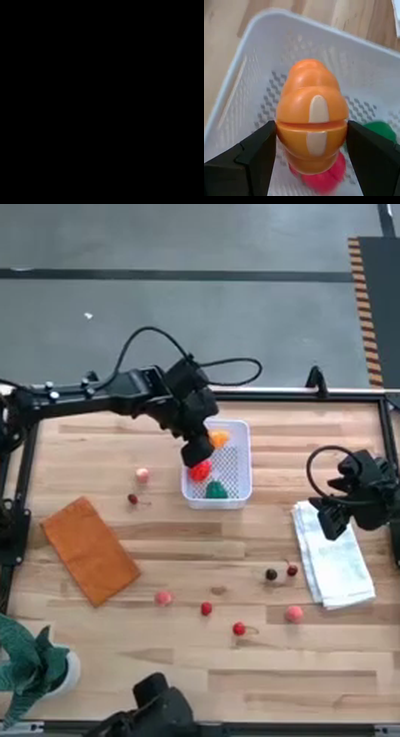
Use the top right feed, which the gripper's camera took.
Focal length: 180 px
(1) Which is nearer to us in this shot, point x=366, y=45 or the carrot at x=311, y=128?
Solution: the carrot at x=311, y=128
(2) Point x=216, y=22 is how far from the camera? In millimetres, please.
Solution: about 223 millimetres
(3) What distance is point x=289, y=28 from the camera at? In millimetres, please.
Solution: about 157 millimetres
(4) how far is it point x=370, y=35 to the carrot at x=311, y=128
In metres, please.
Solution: about 0.228 metres
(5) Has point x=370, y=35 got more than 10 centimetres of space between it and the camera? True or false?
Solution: true
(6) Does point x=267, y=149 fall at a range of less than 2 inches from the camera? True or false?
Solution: false
